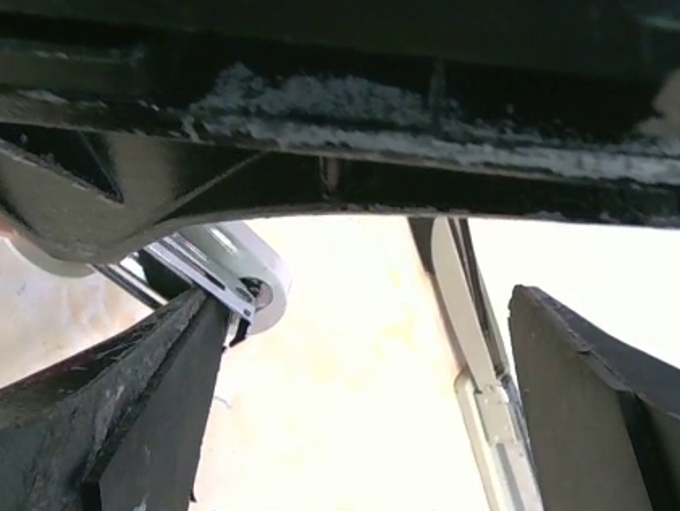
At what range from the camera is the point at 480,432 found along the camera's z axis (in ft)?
1.35

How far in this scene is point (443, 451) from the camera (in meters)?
0.40

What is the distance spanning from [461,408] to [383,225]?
135mm

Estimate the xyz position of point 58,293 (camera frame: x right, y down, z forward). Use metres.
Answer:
(-0.100, 0.013, 0.235)

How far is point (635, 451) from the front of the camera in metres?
0.08

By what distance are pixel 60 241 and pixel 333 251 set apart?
0.729 feet

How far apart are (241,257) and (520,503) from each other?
0.38 metres

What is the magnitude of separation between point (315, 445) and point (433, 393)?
100 mm

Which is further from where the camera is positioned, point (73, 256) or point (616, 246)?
point (616, 246)

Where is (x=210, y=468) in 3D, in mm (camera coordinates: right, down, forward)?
(-54, 89, 276)

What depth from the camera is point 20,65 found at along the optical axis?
1.85 inches

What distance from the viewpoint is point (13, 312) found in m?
0.22

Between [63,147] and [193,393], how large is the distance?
57 mm

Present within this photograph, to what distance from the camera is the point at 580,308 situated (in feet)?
1.78

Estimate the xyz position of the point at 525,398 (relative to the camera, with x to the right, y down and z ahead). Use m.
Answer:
(0.039, 0.030, 0.131)

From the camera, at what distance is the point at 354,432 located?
340mm

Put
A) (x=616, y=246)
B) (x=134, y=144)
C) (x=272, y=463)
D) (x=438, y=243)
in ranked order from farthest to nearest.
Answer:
1. (x=616, y=246)
2. (x=438, y=243)
3. (x=272, y=463)
4. (x=134, y=144)

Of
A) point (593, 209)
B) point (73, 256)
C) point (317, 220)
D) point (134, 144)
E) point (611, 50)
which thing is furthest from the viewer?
point (317, 220)

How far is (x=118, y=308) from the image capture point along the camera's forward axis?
0.25m

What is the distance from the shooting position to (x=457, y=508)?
402mm

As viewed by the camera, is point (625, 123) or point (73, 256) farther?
point (73, 256)

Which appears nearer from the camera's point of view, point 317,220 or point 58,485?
point 58,485

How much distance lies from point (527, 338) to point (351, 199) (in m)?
0.07
